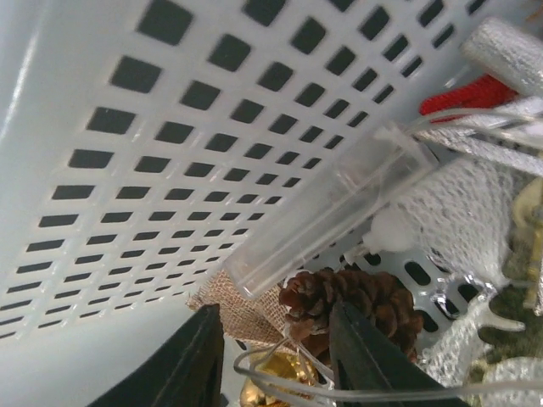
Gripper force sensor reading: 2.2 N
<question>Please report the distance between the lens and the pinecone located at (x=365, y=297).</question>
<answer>9.9 cm</answer>
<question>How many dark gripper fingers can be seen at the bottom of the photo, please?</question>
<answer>Two dark gripper fingers can be seen.</answer>
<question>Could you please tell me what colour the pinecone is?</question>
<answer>The pinecone is brown.</answer>
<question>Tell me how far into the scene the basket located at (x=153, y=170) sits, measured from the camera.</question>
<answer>7.8 cm</answer>
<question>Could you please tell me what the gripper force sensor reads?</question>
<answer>It reads 2.2 N.</answer>
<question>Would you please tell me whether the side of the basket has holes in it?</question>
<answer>Yes, the side of the basket has many holes in it.</answer>
